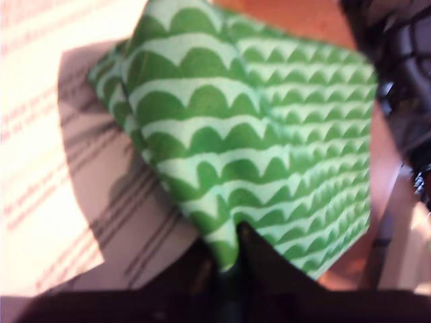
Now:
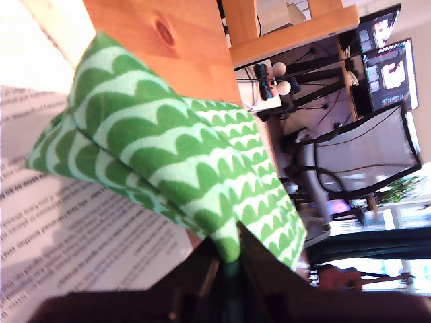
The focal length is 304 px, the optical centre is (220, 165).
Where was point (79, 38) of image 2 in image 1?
out of view
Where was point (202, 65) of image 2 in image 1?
out of view
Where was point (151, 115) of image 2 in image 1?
moved
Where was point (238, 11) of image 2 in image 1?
out of view
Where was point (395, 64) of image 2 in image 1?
out of view
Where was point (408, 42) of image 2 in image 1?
out of view
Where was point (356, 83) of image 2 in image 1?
out of view
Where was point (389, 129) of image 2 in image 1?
out of view
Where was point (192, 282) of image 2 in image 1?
on the gripper
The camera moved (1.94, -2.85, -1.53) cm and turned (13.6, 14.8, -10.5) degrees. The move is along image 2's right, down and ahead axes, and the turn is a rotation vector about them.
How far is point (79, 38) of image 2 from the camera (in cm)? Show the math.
Same point in image 1: out of view, so can't triangulate
Estimated depth ~ 20.6 cm
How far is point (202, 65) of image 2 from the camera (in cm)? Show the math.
Same point in image 1: out of view, so can't triangulate
Estimated depth ~ 36.8 cm
